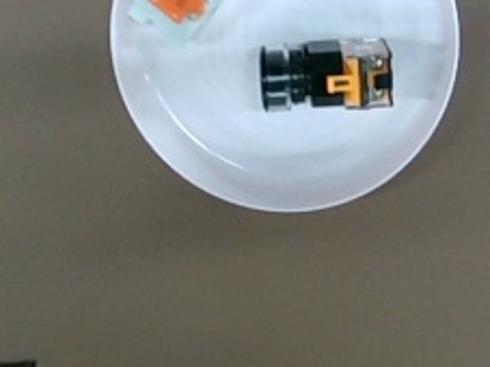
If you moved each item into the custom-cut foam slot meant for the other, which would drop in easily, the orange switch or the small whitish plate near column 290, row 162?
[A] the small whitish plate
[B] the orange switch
[B]
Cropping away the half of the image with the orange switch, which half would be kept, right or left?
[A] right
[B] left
[B]
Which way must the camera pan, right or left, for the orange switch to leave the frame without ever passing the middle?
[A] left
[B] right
[A]
